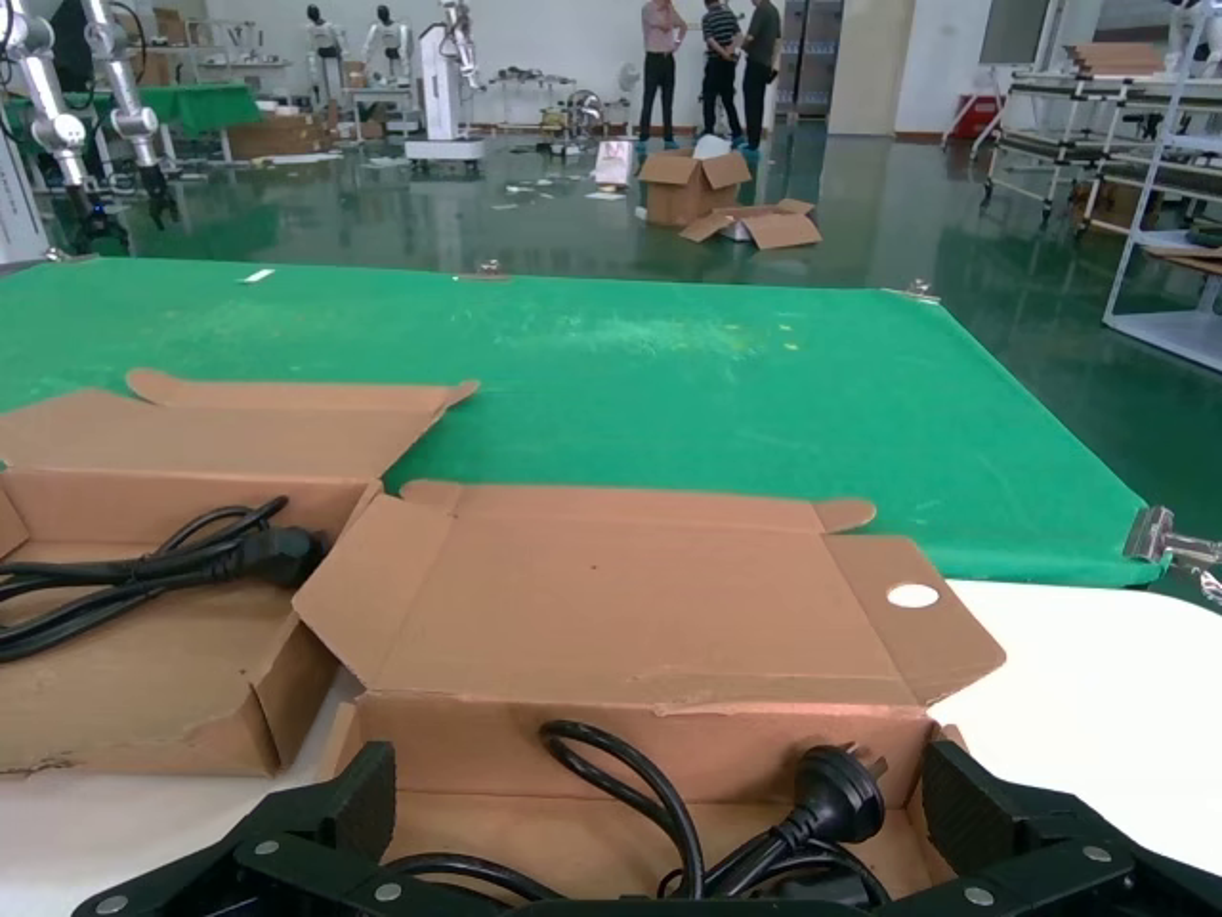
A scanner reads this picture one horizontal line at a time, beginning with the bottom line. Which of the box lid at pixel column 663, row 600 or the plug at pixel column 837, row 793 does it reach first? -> The plug
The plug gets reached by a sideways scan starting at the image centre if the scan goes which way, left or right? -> Right
